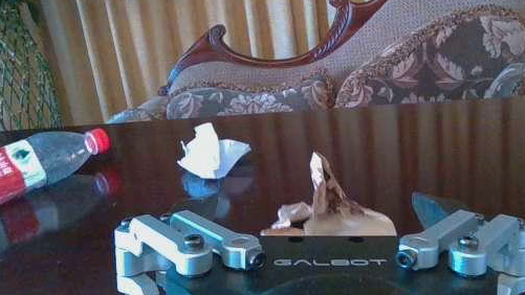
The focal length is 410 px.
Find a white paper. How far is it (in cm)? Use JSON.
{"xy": [210, 152], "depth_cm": 45.7}
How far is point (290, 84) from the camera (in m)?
1.706
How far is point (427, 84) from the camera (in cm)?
149.4
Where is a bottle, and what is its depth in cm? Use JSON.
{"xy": [29, 164], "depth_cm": 46.7}
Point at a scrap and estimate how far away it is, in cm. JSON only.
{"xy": [327, 207], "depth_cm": 35.3}
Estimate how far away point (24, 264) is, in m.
0.350
